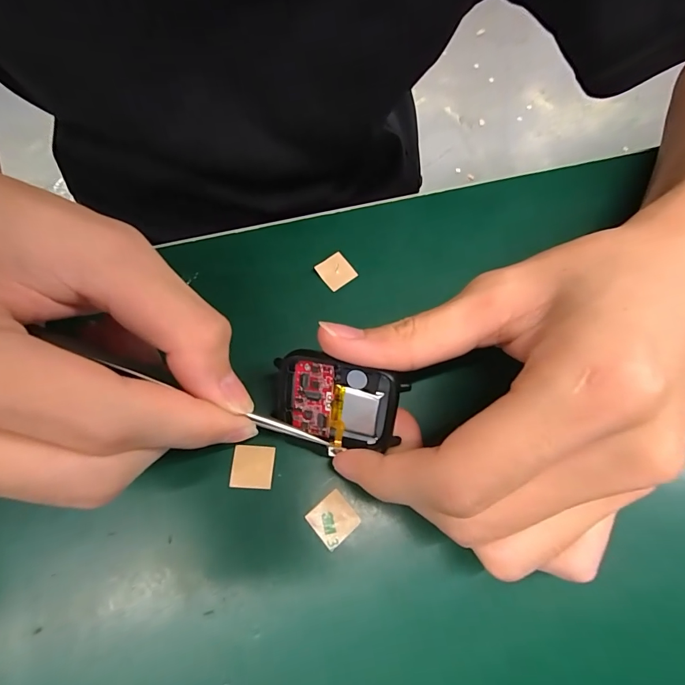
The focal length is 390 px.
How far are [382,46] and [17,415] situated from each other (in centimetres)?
27.1

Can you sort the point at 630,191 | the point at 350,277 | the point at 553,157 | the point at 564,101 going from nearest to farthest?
the point at 350,277
the point at 630,191
the point at 553,157
the point at 564,101

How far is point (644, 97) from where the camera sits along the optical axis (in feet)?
4.68

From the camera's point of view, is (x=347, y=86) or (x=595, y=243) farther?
(x=347, y=86)

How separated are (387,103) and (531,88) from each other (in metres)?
1.56

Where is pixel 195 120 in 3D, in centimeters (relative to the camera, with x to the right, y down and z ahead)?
(-11.0, -16.6, 28.8)

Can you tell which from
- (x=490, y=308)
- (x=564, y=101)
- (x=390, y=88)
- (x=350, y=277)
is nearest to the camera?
(x=490, y=308)

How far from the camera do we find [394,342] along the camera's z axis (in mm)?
128

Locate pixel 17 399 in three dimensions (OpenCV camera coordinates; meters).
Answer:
(-0.071, 0.012, 0.084)

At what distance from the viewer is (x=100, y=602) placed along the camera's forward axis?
0.594 feet

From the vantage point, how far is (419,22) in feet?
0.75

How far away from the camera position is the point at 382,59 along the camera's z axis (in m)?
0.25

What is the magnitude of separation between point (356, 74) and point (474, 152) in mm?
1209

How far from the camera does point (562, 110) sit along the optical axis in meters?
1.43

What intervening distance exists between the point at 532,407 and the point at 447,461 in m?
0.03

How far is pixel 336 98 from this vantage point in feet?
0.90

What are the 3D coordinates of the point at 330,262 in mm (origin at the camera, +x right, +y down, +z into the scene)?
(-6, -38, 184)

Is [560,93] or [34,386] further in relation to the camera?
[560,93]

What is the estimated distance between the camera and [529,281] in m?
0.13

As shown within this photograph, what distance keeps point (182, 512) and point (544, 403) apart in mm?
210

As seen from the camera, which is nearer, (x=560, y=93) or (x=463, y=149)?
(x=463, y=149)

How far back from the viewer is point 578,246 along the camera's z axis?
0.13 m

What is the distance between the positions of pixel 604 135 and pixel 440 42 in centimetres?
164.3
